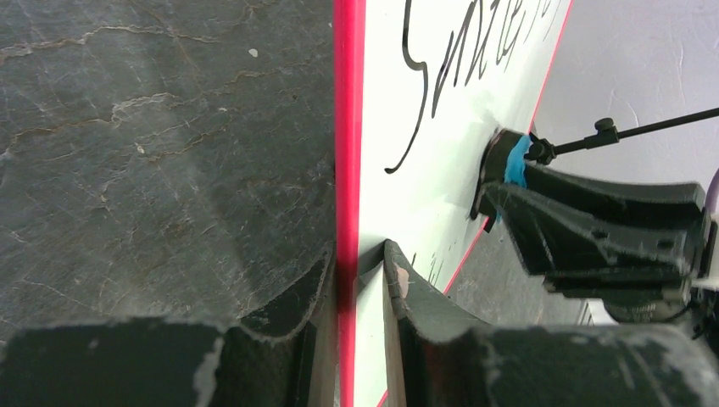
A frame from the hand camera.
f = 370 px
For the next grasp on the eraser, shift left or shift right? Right
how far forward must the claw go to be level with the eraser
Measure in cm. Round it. Around 10 centimeters
